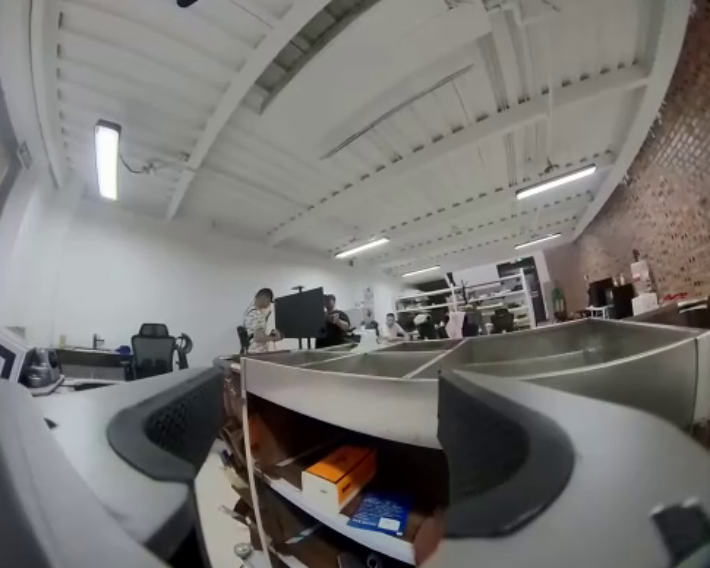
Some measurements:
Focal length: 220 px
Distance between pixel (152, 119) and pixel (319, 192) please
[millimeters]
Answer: 2131
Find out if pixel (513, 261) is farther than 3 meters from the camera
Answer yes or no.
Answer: yes
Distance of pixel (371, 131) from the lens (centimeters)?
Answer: 186.7
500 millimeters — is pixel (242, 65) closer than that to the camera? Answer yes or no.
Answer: no
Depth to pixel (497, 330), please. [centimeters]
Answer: 463.9
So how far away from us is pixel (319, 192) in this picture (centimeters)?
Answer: 283.0
